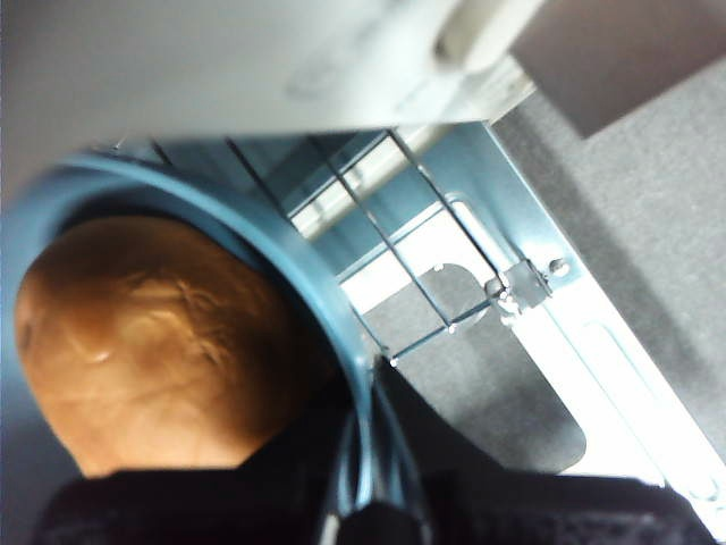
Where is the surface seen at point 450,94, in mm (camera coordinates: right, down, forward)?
(13, -30, 87)

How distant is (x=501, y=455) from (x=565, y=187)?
0.429 ft

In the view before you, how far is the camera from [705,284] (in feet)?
0.65

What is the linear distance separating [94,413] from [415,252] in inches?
4.76

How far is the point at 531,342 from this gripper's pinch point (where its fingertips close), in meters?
0.07

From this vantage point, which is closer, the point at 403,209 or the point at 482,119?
the point at 482,119

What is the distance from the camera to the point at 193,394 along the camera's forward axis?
0.10m

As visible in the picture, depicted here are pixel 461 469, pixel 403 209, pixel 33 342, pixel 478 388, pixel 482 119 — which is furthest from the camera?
pixel 478 388

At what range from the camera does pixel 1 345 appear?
14.6cm

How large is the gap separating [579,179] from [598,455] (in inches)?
4.11

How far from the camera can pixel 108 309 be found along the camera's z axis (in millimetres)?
102

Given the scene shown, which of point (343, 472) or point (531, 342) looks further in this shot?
point (531, 342)

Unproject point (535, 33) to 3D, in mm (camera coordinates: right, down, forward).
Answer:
(19, -27, 58)

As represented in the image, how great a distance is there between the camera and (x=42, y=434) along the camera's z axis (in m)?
0.15

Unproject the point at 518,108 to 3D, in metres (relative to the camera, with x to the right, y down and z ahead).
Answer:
(0.058, -0.065, 0.204)

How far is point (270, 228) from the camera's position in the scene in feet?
0.33

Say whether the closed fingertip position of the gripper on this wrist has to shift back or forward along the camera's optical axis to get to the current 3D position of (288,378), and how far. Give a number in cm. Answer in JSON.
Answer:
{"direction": "back", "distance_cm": 2.1}

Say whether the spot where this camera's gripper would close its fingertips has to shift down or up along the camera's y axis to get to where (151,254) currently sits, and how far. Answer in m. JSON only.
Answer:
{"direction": "up", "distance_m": 0.029}

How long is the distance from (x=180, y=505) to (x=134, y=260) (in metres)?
0.07

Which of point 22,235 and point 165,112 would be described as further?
point 22,235

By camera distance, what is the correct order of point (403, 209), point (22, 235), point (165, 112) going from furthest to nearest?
point (403, 209) → point (22, 235) → point (165, 112)

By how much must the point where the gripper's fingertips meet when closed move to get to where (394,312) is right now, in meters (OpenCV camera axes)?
(0.011, -0.005, 0.115)

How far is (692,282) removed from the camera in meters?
0.20

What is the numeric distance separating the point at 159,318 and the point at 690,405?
21.1cm

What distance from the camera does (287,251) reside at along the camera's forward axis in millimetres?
98

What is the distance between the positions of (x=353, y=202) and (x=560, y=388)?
0.334 feet

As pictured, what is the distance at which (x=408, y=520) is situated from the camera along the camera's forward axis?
72 mm
